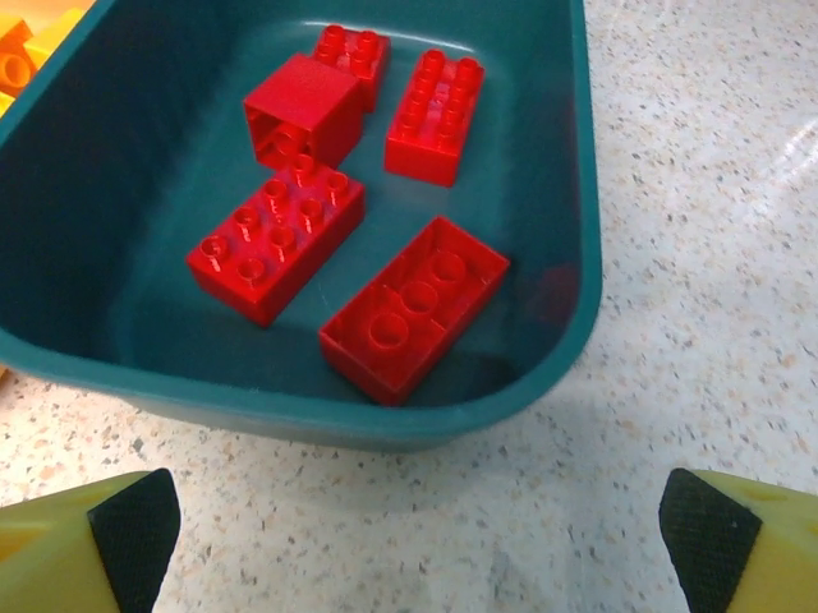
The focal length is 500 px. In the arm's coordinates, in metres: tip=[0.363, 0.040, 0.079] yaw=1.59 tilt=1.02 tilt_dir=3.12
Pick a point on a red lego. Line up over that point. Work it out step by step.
Red lego: at (385, 341)
Going straight down, the gripper lands at: (401, 545)
Error right in the image ≈ -0.007 m
Error up in the image ≈ 0.056 m
Image right, in the arm's axes = (cos(yaw), sin(yaw)) = (cos(1.59), sin(1.59)) = (-0.019, 1.000)
Image up, in the arm's axes = (-sin(yaw), cos(yaw)) = (-1.000, -0.019)
Move = error right × image right + error up × image up = -0.007 × (-0.019, 1.000) + 0.056 × (-1.000, -0.019) = (-0.056, -0.008) m
Target = tip + move = (0.363, 0.040) + (-0.056, -0.008) = (0.307, 0.032) m
Distance to move = √((-0.056)² + (-0.008)²) = 0.057 m
Lined up to begin with (within 0.02 m)? 0.057 ≥ 0.02, so no
